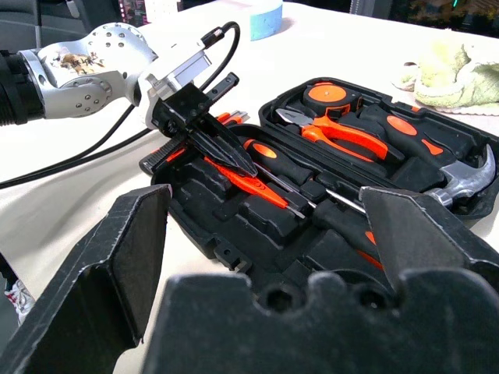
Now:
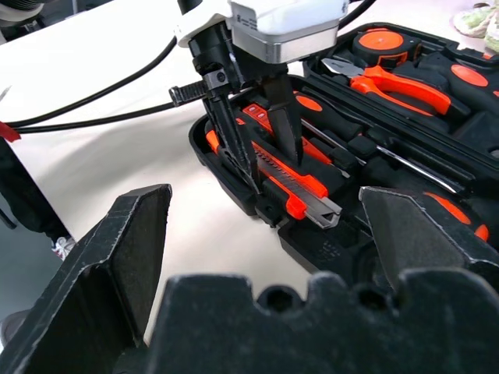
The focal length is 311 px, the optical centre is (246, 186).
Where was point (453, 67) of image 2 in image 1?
[388, 118]
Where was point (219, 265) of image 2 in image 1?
hidden
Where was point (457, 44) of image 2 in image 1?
[390, 97]
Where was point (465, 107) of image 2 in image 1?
[399, 153]
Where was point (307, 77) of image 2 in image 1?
[263, 126]
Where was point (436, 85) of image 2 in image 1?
[375, 133]
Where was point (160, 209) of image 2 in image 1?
on the gripper
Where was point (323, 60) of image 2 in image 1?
[277, 110]
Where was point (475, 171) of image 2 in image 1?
hidden
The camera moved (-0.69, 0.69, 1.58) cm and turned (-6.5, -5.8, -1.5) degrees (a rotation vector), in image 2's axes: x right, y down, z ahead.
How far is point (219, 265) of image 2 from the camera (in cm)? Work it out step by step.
Match in image 1: hidden, so can't triangulate
Estimated depth ~ 22.1 cm
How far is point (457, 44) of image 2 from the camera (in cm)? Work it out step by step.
Match in image 1: (390, 97)
Lens distortion: small
Corrected for the turn = (390, 97) rotated by (6.5, 5.8, 1.5) degrees = (440, 56)
Parallax in x = 440 - 457 = -17 px
Pixels from centre = 440 - 246 = 194 px
Depth = (focal length * move right - pixels from centre * move ahead) / parallax = (311 * (-0.69) - 194 * 1.58) / (-17) = (-214.59 - 306.52) / (-17) = -521.11 / (-17) = 30.7 cm
